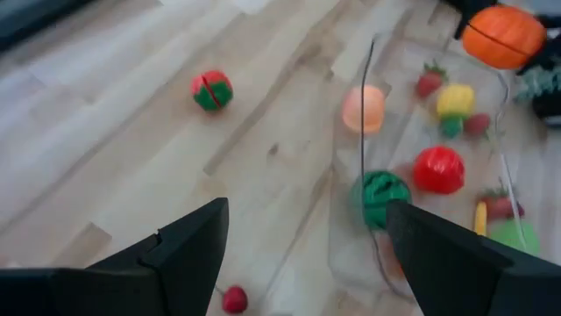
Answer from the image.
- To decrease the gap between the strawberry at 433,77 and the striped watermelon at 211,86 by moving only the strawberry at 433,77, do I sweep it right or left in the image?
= left
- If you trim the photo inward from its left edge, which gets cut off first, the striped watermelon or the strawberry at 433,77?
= the striped watermelon
